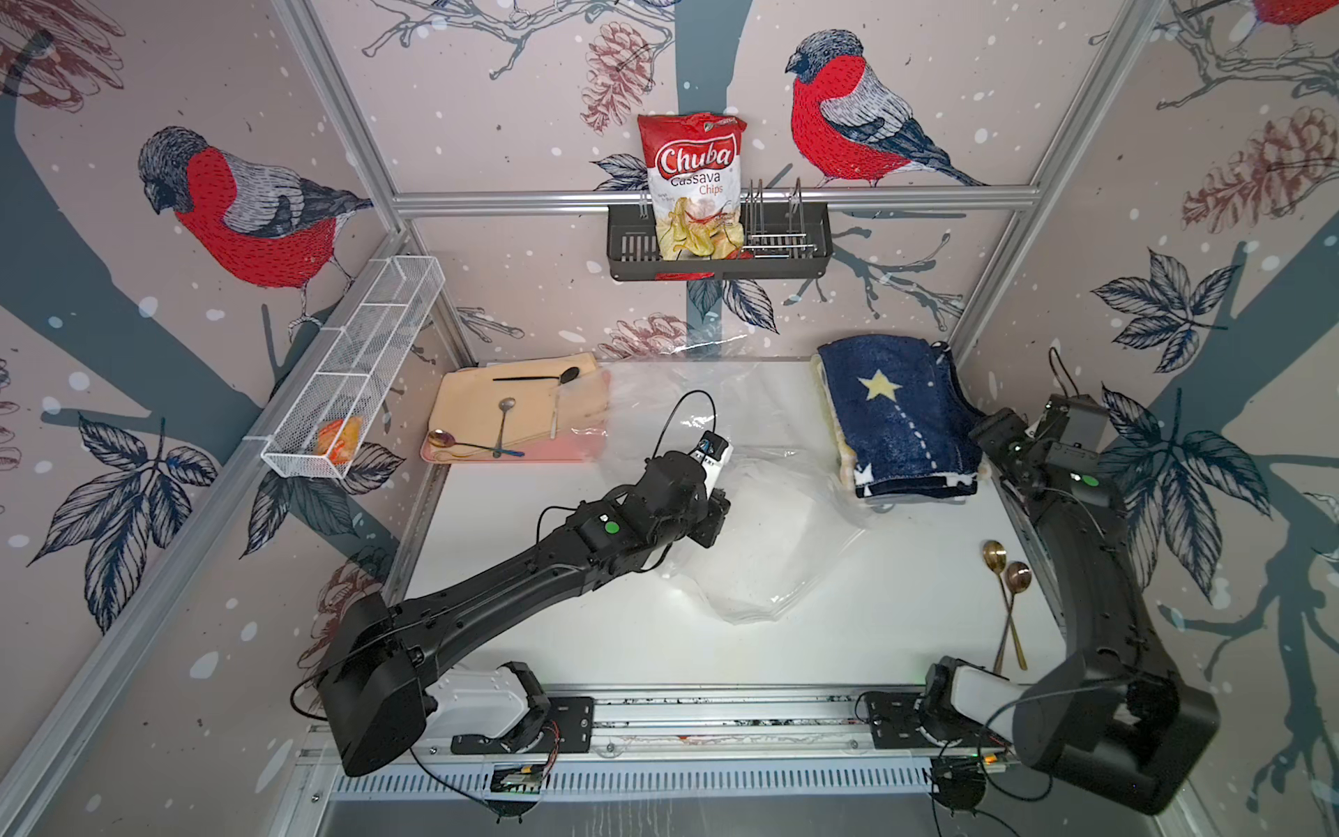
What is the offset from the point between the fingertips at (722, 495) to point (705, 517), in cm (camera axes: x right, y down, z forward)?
-3.1, 1.2, -9.6
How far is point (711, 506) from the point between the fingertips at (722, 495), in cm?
10.5
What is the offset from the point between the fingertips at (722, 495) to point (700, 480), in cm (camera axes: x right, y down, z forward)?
-4.0, -5.3, -19.4
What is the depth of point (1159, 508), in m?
0.739
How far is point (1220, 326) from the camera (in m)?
0.648
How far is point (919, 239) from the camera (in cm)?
106.7
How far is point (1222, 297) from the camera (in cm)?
64.3
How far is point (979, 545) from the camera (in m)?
0.923
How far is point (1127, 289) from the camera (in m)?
0.778
